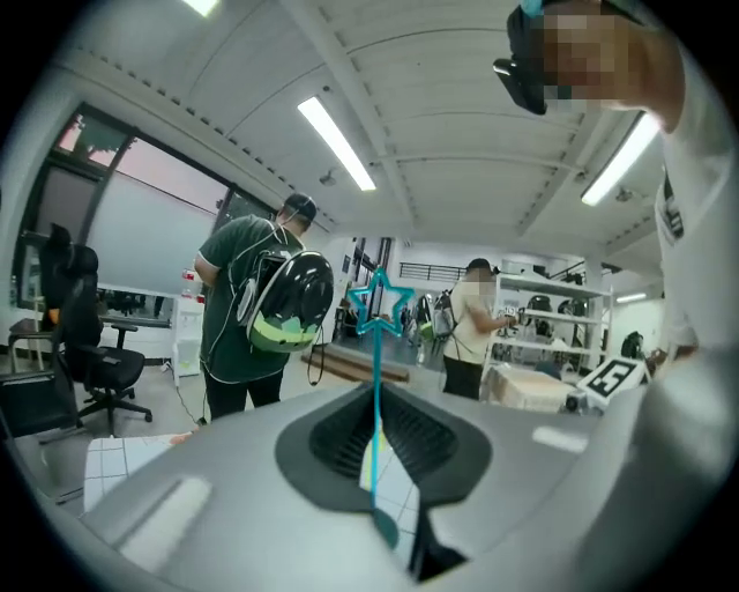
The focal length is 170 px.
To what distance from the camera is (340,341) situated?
378.6 cm

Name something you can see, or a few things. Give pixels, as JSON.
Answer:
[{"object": "star stick", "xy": [375, 361]}]

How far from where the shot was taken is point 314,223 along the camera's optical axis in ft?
11.178

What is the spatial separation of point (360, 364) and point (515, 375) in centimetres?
218.1

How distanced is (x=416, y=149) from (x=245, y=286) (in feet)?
6.992

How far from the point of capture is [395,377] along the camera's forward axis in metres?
2.577

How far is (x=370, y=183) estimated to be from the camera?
183.7 cm

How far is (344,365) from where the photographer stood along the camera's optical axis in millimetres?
2739

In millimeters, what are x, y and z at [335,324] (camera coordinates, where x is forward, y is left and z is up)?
(3791, 874, -641)

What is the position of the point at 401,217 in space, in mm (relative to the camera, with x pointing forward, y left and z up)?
(3198, -519, 1517)

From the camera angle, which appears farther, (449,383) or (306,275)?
(449,383)

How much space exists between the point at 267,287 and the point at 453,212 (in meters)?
3.069

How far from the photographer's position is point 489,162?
4.818ft

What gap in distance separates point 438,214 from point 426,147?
143.8 cm

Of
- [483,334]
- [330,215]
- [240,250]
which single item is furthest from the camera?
[330,215]

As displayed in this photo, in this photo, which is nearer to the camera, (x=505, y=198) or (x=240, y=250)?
(x=240, y=250)

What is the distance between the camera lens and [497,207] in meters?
2.193

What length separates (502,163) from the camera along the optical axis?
1406 mm
